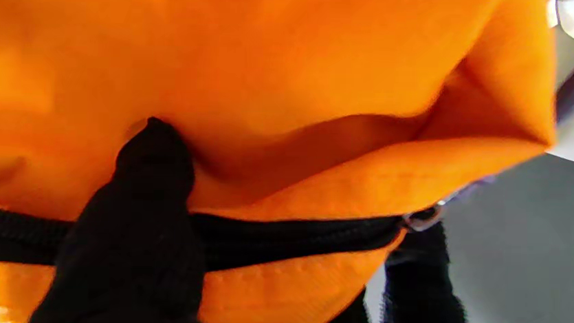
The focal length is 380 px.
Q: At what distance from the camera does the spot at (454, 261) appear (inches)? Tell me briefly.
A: About 22.1 inches.
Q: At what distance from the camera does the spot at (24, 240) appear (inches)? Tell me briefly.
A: About 3.5 inches.
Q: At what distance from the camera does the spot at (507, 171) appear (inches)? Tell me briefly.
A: About 22.4 inches.
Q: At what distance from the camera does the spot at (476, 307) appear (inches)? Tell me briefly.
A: About 20.8 inches.
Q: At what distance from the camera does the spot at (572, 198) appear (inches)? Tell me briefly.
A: About 20.4 inches.
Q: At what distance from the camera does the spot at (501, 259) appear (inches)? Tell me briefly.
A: About 21.0 inches.
